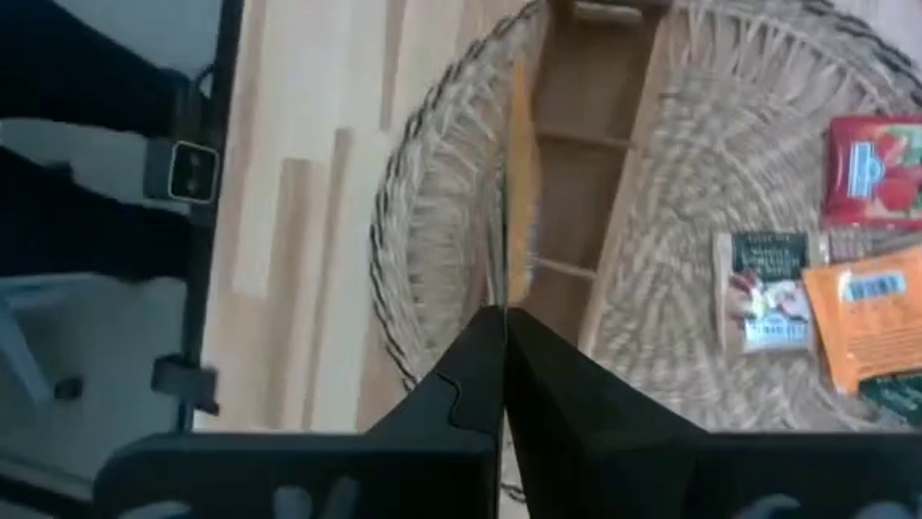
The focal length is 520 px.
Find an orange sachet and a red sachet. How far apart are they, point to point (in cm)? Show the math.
Orange sachet: at (882, 309), depth ≈ 29.5 cm
Red sachet: at (892, 152), depth ≈ 30.3 cm
Gap across the image ≈ 9.2 cm
Depth gap = 30.3 − 29.5 = 0.8 cm
Distance = √(gap across the image² + depth gap²) = √(9.2² + 0.8²) = 9.2 cm
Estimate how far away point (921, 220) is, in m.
0.300
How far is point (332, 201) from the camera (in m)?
0.399
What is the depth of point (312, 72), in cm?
41.0
